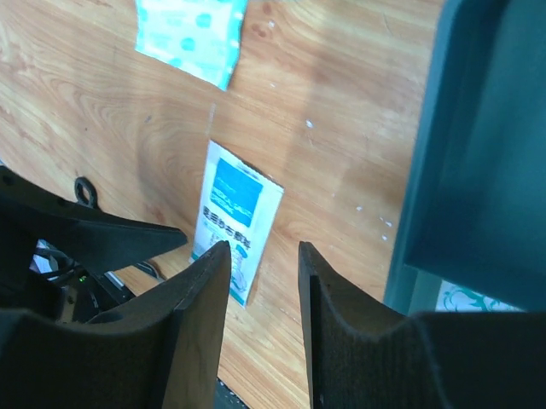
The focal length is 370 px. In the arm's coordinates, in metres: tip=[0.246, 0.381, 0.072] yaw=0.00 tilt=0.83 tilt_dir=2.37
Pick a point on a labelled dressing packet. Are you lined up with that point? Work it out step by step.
Labelled dressing packet: pixel (240, 200)
Spot straight below the gripper: (330, 214)
Offset right in the picture ≈ -0.062 m
Offset up in the picture ≈ -0.004 m
Picture right, in the arm's axes = (cos(yaw), sin(yaw)) = (cos(0.00), sin(0.00)) = (1.000, 0.000)
Picture up, in the arm's axes = (-sin(yaw), cos(yaw)) = (0.000, 1.000)
Move = offset right × picture right + offset up × picture up = -0.062 × (1.000, 0.000) + (-0.004) × (0.000, 1.000) = (-0.062, -0.004) m
New position = tip + move = (0.246, 0.381) + (-0.062, -0.004) = (0.184, 0.377) m
Distance to move = √((-0.062)² + (-0.004)²) = 0.062 m
Lined up (within 0.02 m)? 0.062 ≥ 0.02, so no
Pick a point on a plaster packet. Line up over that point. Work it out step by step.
Plaster packet: pixel (189, 29)
Spot straight below the gripper: (330, 214)
Offset right in the picture ≈ -0.092 m
Offset up in the picture ≈ 0.094 m
Picture right, in the arm's axes = (cos(yaw), sin(yaw)) = (cos(0.00), sin(0.00)) = (1.000, 0.000)
Picture up, in the arm's axes = (-sin(yaw), cos(yaw)) = (0.000, 1.000)
Move = offset right × picture right + offset up × picture up = -0.092 × (1.000, 0.000) + 0.094 × (0.000, 1.000) = (-0.092, 0.094) m
New position = tip + move = (0.246, 0.381) + (-0.092, 0.094) = (0.154, 0.475) m
Distance to move = √((-0.092)² + 0.094²) = 0.132 m
Lined up to begin with (within 0.02 m)? 0.132 ≥ 0.02, so no
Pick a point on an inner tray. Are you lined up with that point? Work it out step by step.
Inner tray: pixel (521, 225)
Spot straight below the gripper: (330, 214)
Offset right in the picture ≈ 0.081 m
Offset up in the picture ≈ 0.015 m (measured in the arm's xy plane; from this camera angle, the point appears below the landing spot)
Picture right, in the arm's axes = (cos(yaw), sin(yaw)) = (cos(0.00), sin(0.00)) = (1.000, 0.000)
Picture up, in the arm's axes = (-sin(yaw), cos(yaw)) = (0.000, 1.000)
Move = offset right × picture right + offset up × picture up = 0.081 × (1.000, 0.000) + 0.015 × (0.000, 1.000) = (0.081, 0.015) m
New position = tip + move = (0.246, 0.381) + (0.081, 0.015) = (0.327, 0.396) m
Distance to move = √(0.081² + 0.015²) = 0.082 m
Lined up (within 0.02 m)? 0.082 ≥ 0.02, so no
